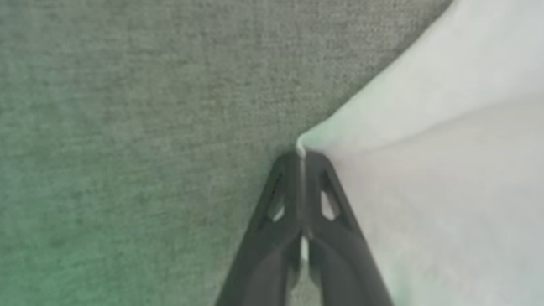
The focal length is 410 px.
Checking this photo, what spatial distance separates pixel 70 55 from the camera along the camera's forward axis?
0.243 ft

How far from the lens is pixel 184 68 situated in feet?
0.26

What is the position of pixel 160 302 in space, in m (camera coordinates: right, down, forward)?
(-0.026, 0.034, 0.103)

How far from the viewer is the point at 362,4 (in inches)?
3.22

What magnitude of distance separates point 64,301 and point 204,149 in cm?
4.5

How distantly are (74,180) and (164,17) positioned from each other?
0.04 m

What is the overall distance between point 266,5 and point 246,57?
11 mm

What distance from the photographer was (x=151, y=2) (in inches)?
2.89

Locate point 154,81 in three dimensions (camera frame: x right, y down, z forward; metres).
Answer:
(-0.023, -0.014, 0.080)

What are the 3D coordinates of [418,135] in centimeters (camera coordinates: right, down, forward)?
(3.5, -0.4, 9.7)

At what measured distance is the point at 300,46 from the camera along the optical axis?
0.273 feet

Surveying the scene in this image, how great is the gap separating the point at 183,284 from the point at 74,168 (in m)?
0.04

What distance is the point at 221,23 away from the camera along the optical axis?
0.08 metres

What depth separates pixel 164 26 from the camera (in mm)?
76

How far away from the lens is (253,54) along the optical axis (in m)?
0.08

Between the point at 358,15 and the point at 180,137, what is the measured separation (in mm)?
44

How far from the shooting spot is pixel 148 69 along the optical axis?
0.08 metres

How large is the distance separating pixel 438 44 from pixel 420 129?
0.83 inches
